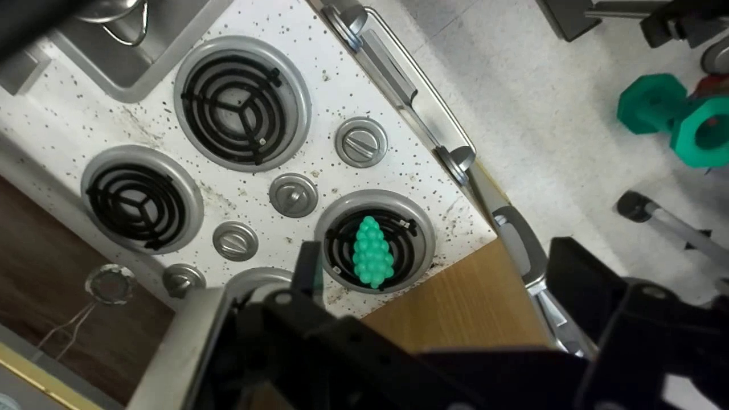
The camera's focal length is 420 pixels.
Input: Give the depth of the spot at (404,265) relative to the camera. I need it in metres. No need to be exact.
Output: 0.46 metres.
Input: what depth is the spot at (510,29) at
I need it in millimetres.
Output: 916 millimetres.
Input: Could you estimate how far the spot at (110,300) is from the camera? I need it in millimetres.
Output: 425 millimetres.
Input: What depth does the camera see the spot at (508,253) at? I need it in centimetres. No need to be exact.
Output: 43 centimetres.
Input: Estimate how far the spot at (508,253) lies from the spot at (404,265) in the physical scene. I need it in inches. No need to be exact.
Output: 4 inches.
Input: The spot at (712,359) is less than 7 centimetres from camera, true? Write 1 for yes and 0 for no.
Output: 0
